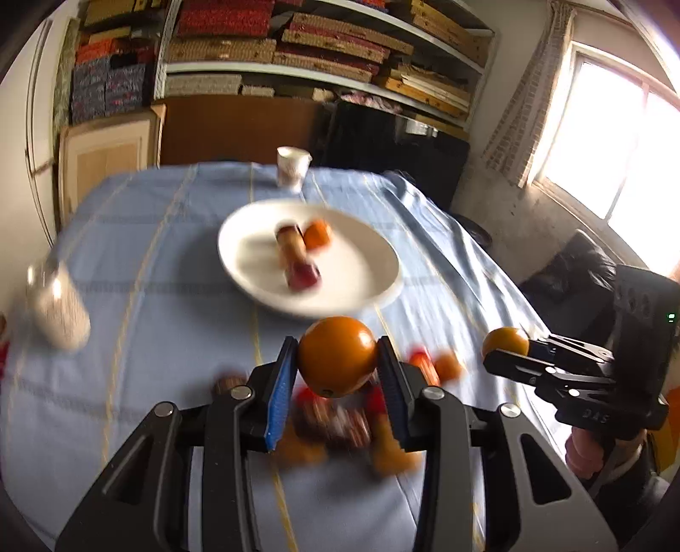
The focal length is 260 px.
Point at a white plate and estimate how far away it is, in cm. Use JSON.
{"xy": [360, 271], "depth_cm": 38.8}
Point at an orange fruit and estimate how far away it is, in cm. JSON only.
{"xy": [336, 351], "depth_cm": 10.5}
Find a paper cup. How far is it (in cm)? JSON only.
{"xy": [293, 161], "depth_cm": 50.5}
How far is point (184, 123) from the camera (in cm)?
94.9
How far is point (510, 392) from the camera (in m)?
0.27
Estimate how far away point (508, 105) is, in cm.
110.1
